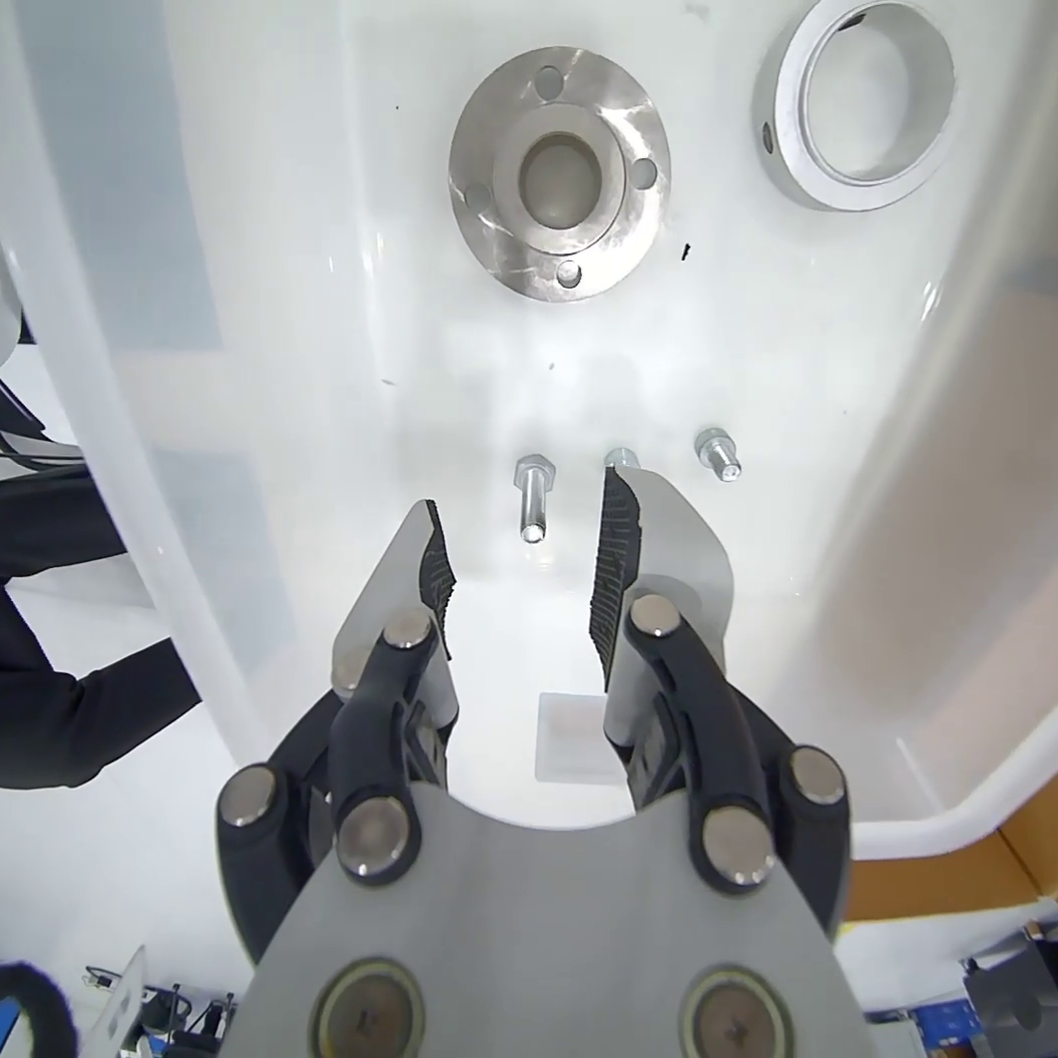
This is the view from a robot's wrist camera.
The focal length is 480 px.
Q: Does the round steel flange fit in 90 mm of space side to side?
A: Yes.
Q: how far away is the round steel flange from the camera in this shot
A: Around 111 mm.
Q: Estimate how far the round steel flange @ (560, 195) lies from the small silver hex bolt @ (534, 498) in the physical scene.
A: Around 89 mm.
